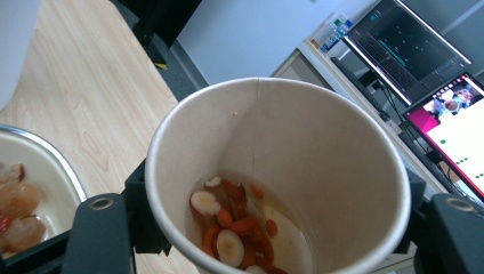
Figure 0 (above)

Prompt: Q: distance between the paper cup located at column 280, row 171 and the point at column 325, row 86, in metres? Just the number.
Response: 1.312

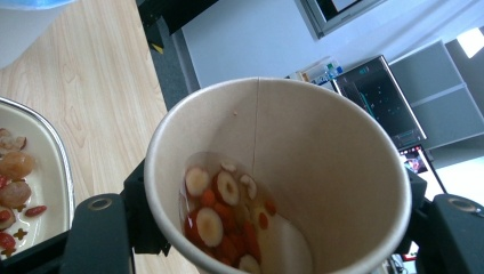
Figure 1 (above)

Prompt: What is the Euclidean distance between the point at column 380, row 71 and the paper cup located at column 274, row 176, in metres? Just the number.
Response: 1.761

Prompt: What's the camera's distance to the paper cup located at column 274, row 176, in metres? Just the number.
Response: 0.128

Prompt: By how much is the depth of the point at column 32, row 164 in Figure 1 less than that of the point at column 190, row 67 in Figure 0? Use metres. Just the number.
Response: 1.635

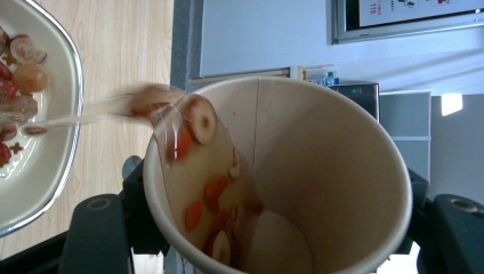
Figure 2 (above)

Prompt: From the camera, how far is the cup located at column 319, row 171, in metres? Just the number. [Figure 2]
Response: 0.108

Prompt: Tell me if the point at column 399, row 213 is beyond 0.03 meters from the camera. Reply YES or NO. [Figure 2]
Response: YES

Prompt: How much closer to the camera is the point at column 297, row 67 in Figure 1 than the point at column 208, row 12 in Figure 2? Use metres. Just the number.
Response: 0.246

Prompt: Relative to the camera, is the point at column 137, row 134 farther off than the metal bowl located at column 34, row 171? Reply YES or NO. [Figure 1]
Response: YES

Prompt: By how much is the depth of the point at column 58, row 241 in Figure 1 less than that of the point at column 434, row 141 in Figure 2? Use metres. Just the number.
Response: 1.813

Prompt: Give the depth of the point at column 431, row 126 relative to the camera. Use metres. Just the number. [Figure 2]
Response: 1.876

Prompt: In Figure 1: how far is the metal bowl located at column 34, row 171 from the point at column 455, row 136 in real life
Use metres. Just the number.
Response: 2.145

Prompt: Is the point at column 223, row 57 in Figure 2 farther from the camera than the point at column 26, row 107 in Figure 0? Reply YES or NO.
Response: YES

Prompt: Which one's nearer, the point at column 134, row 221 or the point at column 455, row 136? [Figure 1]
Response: point at column 134, row 221

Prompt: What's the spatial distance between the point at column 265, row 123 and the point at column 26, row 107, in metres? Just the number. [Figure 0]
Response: 0.317

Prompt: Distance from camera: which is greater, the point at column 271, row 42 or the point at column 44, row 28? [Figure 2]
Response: point at column 271, row 42

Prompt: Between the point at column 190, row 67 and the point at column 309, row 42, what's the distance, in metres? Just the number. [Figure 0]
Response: 0.874

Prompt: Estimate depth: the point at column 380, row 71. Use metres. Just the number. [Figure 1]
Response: 1.588

